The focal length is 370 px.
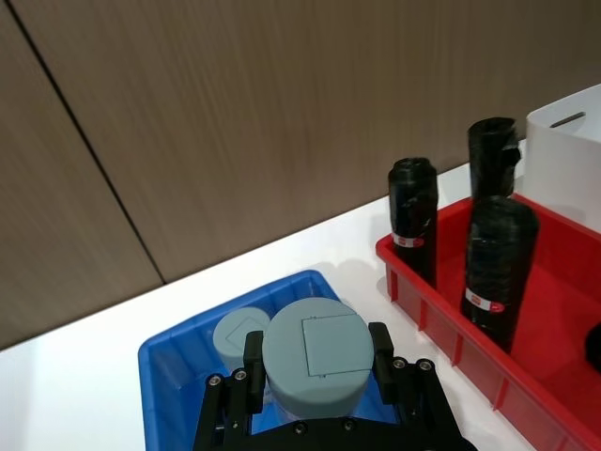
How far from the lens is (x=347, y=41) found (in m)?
0.429

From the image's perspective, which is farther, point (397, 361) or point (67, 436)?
point (67, 436)

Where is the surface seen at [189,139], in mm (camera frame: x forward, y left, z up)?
(404, 123, 88)

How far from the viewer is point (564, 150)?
0.409 m

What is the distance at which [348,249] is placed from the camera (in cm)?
48.2

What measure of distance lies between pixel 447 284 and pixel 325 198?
0.661 feet

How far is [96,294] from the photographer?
44.0 cm

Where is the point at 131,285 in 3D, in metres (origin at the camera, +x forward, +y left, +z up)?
(0.454, 0.209, -0.080)

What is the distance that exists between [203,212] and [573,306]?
0.404 meters

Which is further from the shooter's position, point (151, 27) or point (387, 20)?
point (387, 20)

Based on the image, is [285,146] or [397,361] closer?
[397,361]

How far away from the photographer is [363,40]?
1.431 feet

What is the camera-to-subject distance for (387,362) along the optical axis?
0.522ft

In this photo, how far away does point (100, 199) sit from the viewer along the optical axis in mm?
391

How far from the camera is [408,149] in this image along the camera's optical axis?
1.785 feet

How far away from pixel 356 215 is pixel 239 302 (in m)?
0.261

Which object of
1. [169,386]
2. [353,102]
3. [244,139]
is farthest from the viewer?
[353,102]

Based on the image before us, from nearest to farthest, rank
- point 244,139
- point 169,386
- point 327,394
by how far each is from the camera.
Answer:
point 327,394
point 169,386
point 244,139

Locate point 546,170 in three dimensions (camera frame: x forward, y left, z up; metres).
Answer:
(0.440, -0.293, 0.060)

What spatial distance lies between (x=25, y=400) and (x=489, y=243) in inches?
17.57

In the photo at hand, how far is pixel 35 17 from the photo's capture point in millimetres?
305

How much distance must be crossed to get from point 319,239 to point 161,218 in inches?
8.10

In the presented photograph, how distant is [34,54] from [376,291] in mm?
397
